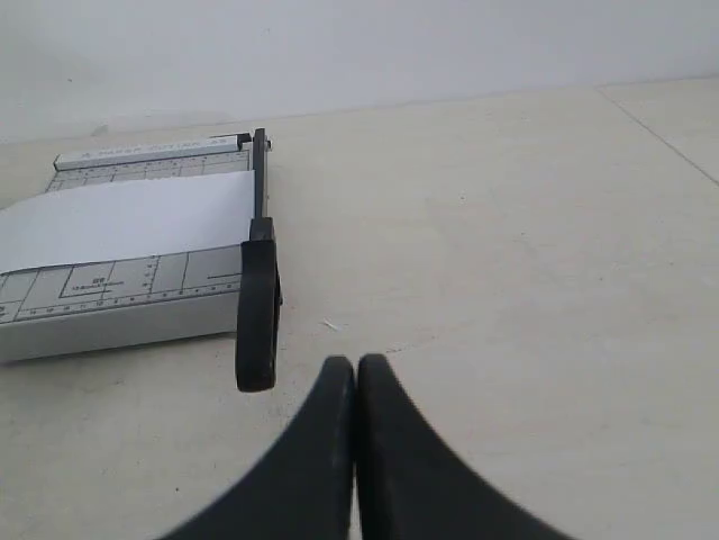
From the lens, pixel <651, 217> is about 45.9cm away.
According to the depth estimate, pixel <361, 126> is 65.1cm from the camera.
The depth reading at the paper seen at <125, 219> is 43.3cm.
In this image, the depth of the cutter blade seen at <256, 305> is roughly 30.2cm.
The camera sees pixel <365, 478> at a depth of 9.2cm.
